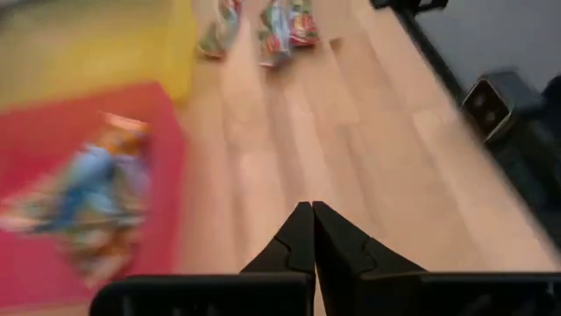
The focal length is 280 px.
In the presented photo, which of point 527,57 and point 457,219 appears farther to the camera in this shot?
point 527,57

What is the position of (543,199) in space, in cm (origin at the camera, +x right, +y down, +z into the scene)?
(21.8, 3.2, 23.5)

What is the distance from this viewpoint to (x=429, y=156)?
0.271 m

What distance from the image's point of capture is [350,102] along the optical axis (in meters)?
0.319

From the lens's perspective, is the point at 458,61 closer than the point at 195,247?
No

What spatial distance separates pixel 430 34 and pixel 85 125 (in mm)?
430

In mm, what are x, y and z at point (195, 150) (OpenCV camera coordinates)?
(-95, -11, 309)

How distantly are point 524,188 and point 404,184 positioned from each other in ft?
0.324

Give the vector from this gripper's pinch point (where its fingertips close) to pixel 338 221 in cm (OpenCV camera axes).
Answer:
(0.7, -0.1, -2.4)

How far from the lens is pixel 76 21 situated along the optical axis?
15.84 inches

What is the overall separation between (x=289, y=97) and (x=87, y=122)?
22.1 cm

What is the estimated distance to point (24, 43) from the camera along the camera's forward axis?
0.397m

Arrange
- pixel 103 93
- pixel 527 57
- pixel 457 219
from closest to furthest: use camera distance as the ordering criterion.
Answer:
pixel 457 219, pixel 103 93, pixel 527 57

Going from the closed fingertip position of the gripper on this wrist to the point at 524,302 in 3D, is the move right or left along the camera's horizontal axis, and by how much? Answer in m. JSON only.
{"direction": "right", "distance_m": 0.020}

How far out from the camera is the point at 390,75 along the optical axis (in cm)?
33.2

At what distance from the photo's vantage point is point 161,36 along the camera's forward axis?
385 millimetres

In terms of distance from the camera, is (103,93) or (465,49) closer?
(103,93)

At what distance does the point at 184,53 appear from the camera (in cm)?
35.0

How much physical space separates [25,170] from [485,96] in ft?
1.624

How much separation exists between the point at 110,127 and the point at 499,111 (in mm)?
373

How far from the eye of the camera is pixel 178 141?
0.291m

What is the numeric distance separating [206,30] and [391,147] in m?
0.304

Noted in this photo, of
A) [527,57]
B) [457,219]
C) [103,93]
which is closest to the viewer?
[457,219]

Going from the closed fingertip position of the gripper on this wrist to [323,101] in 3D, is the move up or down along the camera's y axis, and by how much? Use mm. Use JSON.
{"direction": "up", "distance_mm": 87}

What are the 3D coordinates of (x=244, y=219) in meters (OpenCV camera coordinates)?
(-0.036, 0.054, 0.262)

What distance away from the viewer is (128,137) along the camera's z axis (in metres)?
0.286

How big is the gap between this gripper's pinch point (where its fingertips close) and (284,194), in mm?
162
